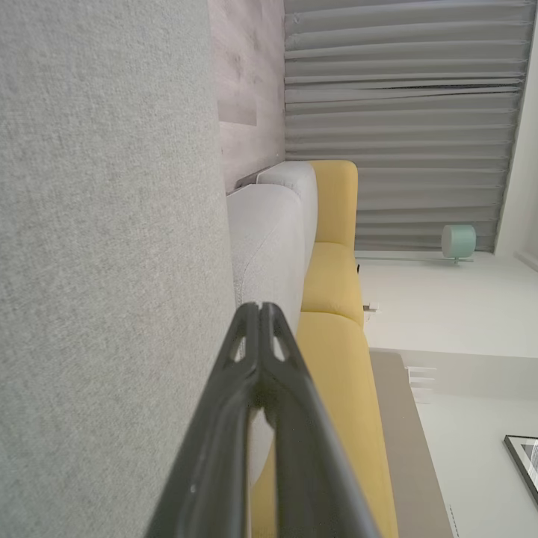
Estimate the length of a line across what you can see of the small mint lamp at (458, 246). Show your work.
Real size ≈ 32.2 cm
Endpoints: (458, 225), (458, 262)
Apparent size = 262 - 225 = 37 px
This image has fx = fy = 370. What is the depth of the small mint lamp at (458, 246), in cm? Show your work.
Distance from the camera = focal length × real size / apparent size = 370 × 32.2 / 37 = 322.0 cm
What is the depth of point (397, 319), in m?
2.346
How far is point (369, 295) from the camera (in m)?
2.704
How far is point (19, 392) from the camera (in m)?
0.123
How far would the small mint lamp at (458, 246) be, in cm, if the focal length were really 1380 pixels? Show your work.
Distance from the camera = focal length × real size / apparent size = 1380 × 32.2 / 37 = 1201.0 cm
